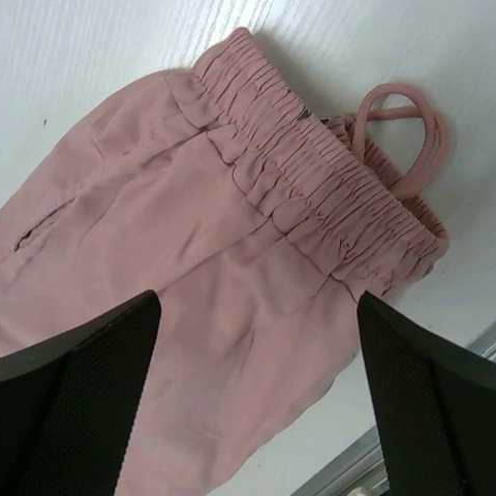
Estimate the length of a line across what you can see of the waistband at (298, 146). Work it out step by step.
Physical span: about 14.1 cm
Edge pixels: (216, 46), (406, 278)
Span in pixels = sqrt((406 - 216)^2 + (278 - 46)^2) = 300 px
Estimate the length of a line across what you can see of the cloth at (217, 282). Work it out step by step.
Physical span: about 21.3 cm
Edge pixels: (56, 144), (332, 381)
Span in pixels = sqrt((332 - 56)^2 + (381 - 144)^2) = 364 px
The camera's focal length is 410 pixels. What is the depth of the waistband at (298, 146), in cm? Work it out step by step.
Distance = focal length * physical span / span in pixels = 410 * 14.1 / 300 = 19.3 cm
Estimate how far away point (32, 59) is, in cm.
23.4
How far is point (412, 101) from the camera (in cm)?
19.5
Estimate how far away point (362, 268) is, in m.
0.195
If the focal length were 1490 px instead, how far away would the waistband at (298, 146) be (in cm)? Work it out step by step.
Distance = focal length * physical span / span in pixels = 1490 * 14.1 / 300 = 70.0 cm
